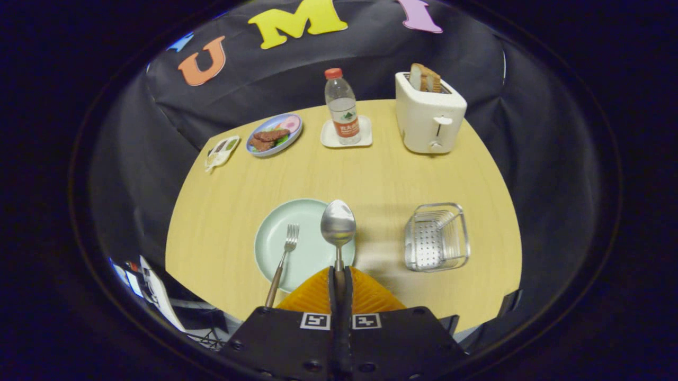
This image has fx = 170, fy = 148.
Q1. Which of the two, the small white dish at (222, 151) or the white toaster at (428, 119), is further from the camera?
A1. the small white dish

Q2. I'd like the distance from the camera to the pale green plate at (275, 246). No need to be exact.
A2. 32 cm

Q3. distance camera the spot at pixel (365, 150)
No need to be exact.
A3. 41 cm

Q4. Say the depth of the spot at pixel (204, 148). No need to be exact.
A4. 62 cm

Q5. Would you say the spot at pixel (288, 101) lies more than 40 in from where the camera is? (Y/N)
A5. N

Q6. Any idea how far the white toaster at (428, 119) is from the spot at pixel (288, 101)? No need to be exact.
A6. 62 cm

